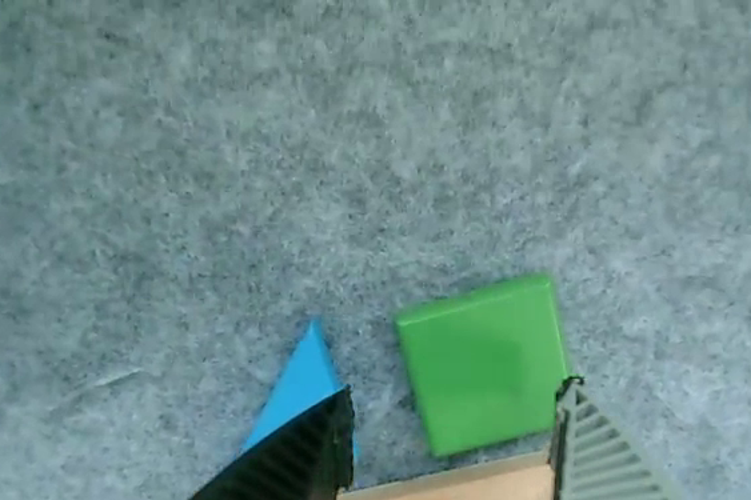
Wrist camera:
Q: Would you mind estimating how wide the green square located at 480,363 is (cm)? Leave out the unit.
A: 3.5
Q: Say the depth of the blue triangle located at 303,388. (Unit: cm) Leave out the unit.
A: 13.7
Q: Not the pixel distance, the real one: how far is the blue triangle located at 303,388 from the green square located at 480,363 (cm)? Leave out the unit.
A: 4.0
